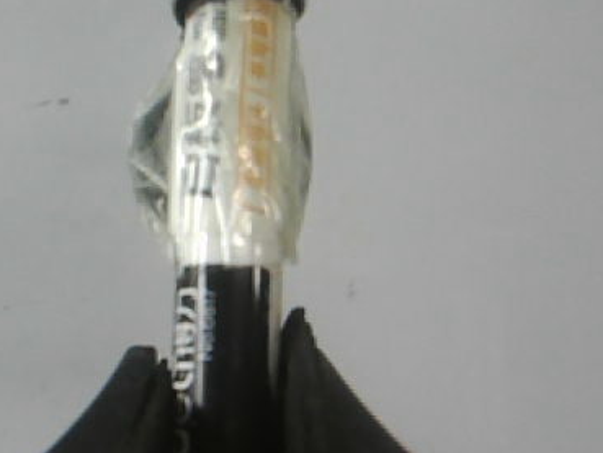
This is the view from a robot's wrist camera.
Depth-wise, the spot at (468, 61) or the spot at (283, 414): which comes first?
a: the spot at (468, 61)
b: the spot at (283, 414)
b
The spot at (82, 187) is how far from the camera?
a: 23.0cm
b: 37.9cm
a
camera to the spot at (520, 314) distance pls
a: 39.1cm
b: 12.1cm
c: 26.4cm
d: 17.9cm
c
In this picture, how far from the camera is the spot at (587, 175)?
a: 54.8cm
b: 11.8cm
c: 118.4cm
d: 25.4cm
d
